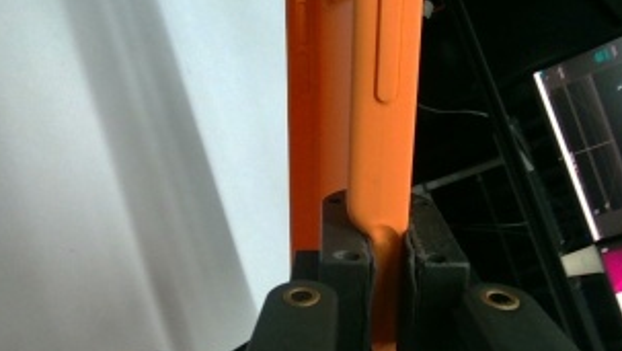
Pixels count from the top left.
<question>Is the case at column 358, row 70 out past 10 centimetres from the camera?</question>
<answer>No.</answer>
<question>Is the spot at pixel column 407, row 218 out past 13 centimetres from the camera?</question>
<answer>No.</answer>
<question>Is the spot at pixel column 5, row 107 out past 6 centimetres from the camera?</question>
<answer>Yes.</answer>
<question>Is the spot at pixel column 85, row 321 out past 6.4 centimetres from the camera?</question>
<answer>Yes.</answer>
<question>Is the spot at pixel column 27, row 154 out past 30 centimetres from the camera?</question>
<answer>No.</answer>
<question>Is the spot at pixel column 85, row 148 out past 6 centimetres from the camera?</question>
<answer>Yes.</answer>
